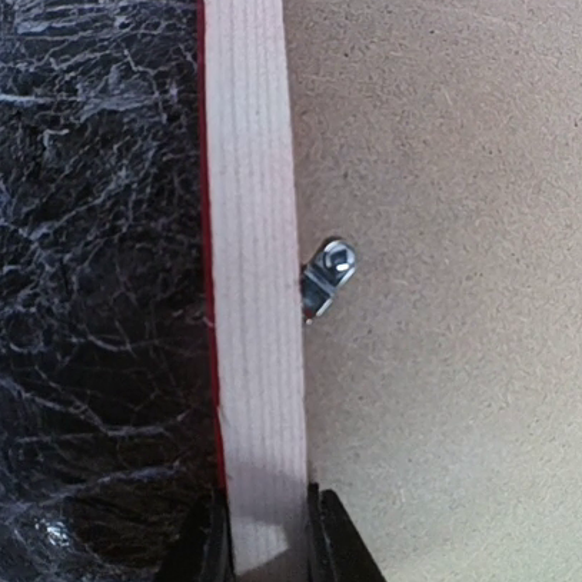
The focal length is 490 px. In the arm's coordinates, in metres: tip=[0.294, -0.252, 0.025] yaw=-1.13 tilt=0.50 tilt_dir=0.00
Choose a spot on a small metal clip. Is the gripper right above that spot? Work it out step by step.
Small metal clip: pixel (323, 275)
Spot straight below the gripper: (256, 489)
Gap right in the picture ≈ 0.014 m
Gap up in the picture ≈ 0.049 m
Picture right, in the arm's axes = (cos(yaw), sin(yaw)) = (cos(-1.13), sin(-1.13)) = (0.427, -0.904)
Picture up, in the arm's axes = (-sin(yaw), cos(yaw)) = (0.904, 0.427)
Move = gap right · picture right + gap up · picture up = 0.014 · (0.427, -0.904) + 0.049 · (0.904, 0.427) = (0.050, 0.008) m
New position = tip + move = (0.294, -0.252) + (0.050, 0.008) = (0.344, -0.244) m
Distance to move = √(0.050² + 0.008²) = 0.051 m
Lined up (within 0.02 m)? 0.051 ≥ 0.02, so no
